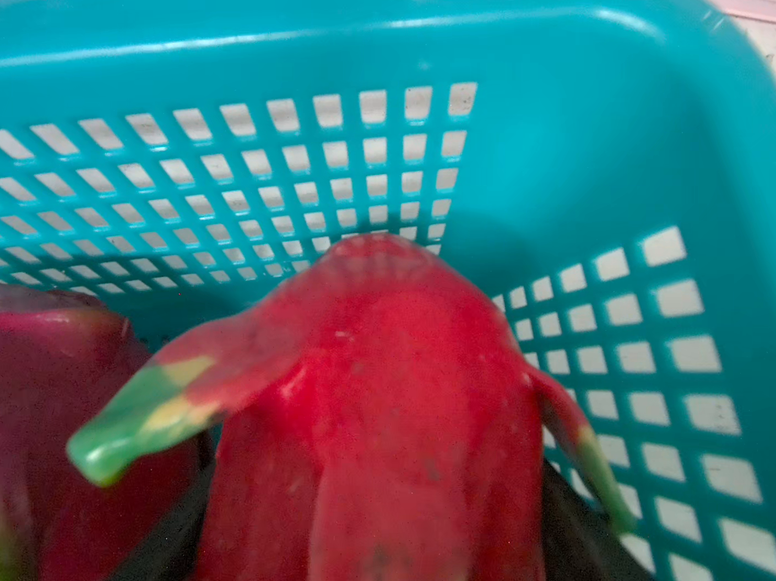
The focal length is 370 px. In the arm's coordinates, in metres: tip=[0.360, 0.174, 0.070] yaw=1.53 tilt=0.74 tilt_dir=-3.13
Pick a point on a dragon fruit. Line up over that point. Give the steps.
Dragon fruit: pixel (367, 368)
Where the gripper would land: (376, 475)
Gap right in the image ≈ 0.000 m
Gap up in the image ≈ 0.025 m
Image right, in the arm's axes = (cos(yaw), sin(yaw)) = (cos(1.53), sin(1.53)) = (0.041, 0.999)
Image up, in the arm's axes = (-sin(yaw), cos(yaw)) = (-0.999, 0.041)
Move = gap right × image right + gap up × image up = 0.000 × (0.041, 0.999) + 0.025 × (-0.999, 0.041) = (-0.025, 0.001) m
Target = tip + move = (0.360, 0.174) + (-0.025, 0.001) = (0.335, 0.175) m
Length of the move = √((-0.025)² + 0.001²) = 0.025 m
Lined up before moving (within 0.02 m)? 0.025 ≥ 0.02, so no
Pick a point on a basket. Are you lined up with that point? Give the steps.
Basket: pixel (596, 81)
Where the gripper would land: (376, 475)
Gap right in the image ≈ 0.049 m
Gap up in the image ≈ 0.080 m
Image right, in the arm's axes = (cos(yaw), sin(yaw)) = (cos(1.53), sin(1.53)) = (0.041, 0.999)
Image up, in the arm's axes = (-sin(yaw), cos(yaw)) = (-0.999, 0.041)
Move = gap right × image right + gap up × image up = 0.049 × (0.041, 0.999) + 0.080 × (-0.999, 0.041) = (-0.078, 0.052) m
Target = tip + move = (0.360, 0.174) + (-0.078, 0.052) = (0.282, 0.226) m
Length of the move = √((-0.078)² + 0.052²) = 0.094 m
Lined up (within 0.02 m)? 0.094 ≥ 0.02, so no
